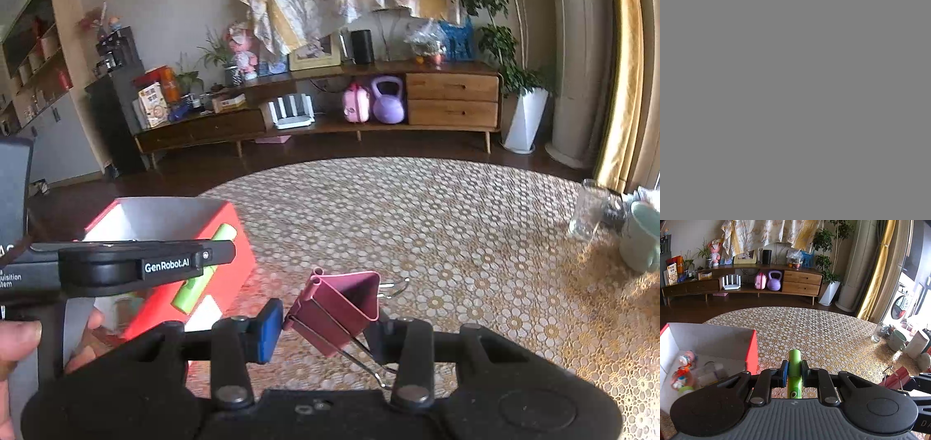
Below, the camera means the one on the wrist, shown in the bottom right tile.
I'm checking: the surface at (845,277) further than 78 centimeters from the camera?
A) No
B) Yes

B)

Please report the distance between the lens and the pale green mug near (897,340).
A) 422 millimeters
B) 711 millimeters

A)

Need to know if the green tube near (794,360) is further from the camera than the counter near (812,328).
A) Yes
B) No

B)

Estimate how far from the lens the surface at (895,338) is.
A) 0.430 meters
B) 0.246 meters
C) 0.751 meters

A)

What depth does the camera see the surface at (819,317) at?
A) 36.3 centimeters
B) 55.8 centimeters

B)

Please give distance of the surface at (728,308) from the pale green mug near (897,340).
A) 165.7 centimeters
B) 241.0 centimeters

A)

